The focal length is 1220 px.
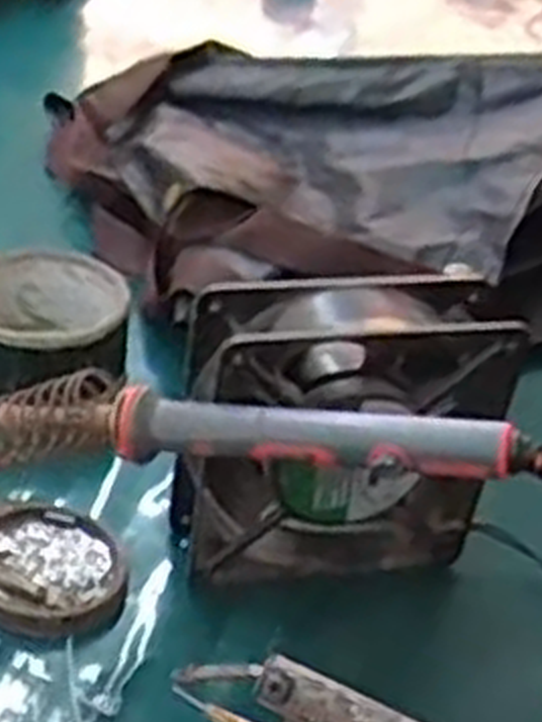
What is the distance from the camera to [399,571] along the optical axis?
513 mm

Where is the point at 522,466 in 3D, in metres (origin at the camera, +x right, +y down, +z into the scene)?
(0.079, 0.034, 0.397)

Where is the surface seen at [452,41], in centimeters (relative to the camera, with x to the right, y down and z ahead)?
(17.0, -30.4, 123.7)

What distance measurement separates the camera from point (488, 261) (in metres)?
0.672

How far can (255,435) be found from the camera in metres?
0.415

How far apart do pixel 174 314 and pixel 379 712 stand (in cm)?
33.6

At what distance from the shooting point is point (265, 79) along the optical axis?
2.811 ft

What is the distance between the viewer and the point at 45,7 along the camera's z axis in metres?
1.111

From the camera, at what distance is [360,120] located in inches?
32.33

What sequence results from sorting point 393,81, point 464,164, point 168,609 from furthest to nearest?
point 393,81 > point 464,164 > point 168,609

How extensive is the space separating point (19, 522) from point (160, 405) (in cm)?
10.3

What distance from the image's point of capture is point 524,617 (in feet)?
1.692

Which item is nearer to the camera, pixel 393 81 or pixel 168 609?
pixel 168 609

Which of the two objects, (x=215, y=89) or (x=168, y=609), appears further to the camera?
(x=215, y=89)

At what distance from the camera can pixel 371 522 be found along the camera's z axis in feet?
1.652

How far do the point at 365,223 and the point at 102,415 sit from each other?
1.027 ft

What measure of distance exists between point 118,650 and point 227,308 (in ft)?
0.447

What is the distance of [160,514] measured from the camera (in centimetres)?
51.3

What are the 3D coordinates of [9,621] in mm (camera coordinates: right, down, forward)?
(-100, 100, 453)

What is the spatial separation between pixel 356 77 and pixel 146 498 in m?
0.415

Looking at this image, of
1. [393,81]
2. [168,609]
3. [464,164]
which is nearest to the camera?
[168,609]

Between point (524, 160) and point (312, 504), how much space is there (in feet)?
1.078
